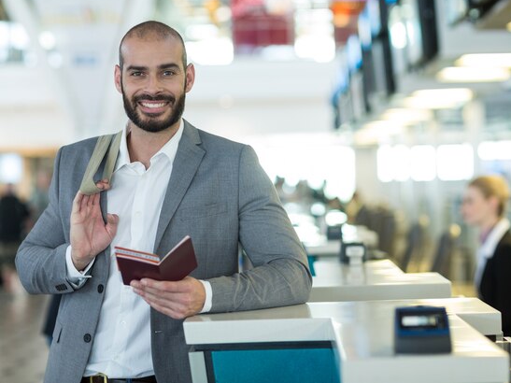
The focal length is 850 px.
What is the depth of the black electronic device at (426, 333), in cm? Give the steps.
Endpoints: (393, 329), (450, 329)
Actual span ≈ 10.6 cm
Apparent span = 450 - 393 = 57 px
Depth = focal length × actual span / apparent span = 850 × 10.6 / 57 = 158.1 cm
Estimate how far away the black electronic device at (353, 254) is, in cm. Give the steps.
Endpoints: (339, 253), (366, 253)
Actual span ≈ 10.6 cm
Apparent span = 366 - 339 = 27 px
Depth = focal length × actual span / apparent span = 850 × 10.6 / 27 = 333.7 cm
